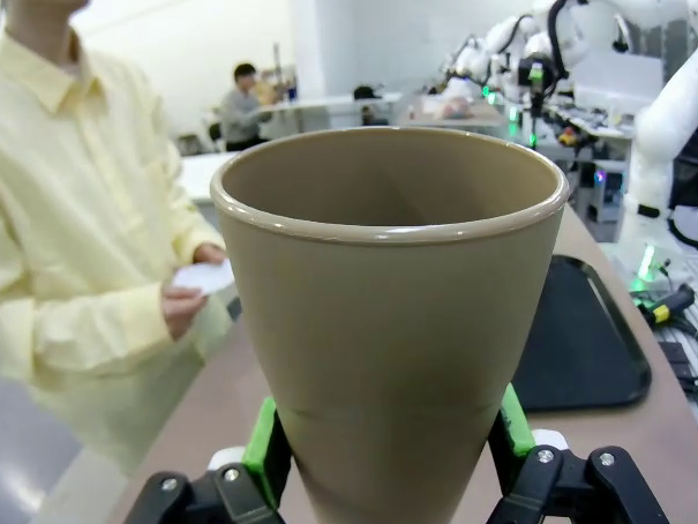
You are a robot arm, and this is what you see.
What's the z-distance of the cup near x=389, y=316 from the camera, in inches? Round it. 3 in or so.
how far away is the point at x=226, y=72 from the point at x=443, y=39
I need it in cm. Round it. 255 cm
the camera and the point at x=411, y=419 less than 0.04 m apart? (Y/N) N.
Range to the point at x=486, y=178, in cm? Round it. Roughly 11 cm.
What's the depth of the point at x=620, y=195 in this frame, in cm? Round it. 273 cm from the camera.
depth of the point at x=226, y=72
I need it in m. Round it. I'd estimate 4.36 m.
